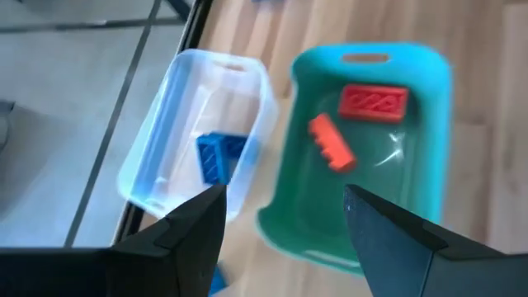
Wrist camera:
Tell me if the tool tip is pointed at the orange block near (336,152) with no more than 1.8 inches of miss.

No

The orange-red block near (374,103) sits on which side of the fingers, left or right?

Right

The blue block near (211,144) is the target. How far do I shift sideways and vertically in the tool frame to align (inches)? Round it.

3 inches left, 2 inches down

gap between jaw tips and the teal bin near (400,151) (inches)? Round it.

9 inches

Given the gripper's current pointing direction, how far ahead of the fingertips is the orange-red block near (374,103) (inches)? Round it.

8 inches

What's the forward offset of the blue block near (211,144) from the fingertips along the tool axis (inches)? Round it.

8 inches

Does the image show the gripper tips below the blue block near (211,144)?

Yes

